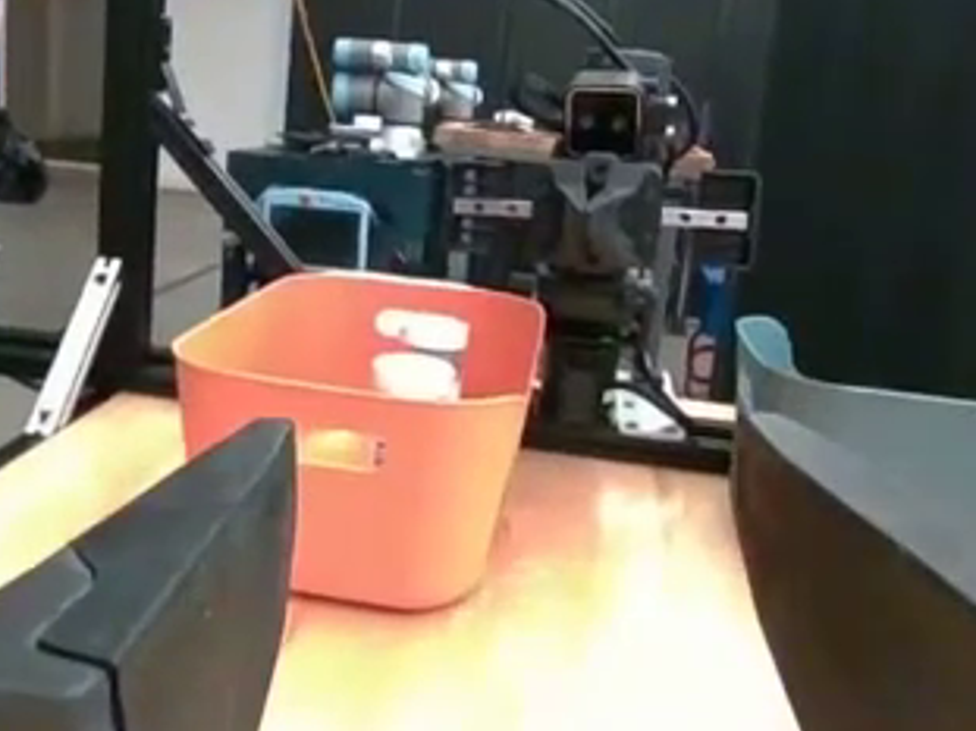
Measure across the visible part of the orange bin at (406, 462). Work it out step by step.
Real size ≈ 16.5 cm
Edges: (183, 403), (513, 462)
Apparent size = √((513 − 183)² + (462 − 403)²) = 335 px
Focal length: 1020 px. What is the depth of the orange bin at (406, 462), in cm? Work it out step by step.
Depth = focal length × real size / apparent size = 1020 × 16.5 / 335 = 50.2 cm
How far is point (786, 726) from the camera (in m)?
0.45
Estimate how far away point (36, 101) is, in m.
4.97
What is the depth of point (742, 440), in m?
0.11
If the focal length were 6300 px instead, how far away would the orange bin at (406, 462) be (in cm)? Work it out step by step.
Depth = focal length × real size / apparent size = 6300 × 16.5 / 335 = 310.3 cm
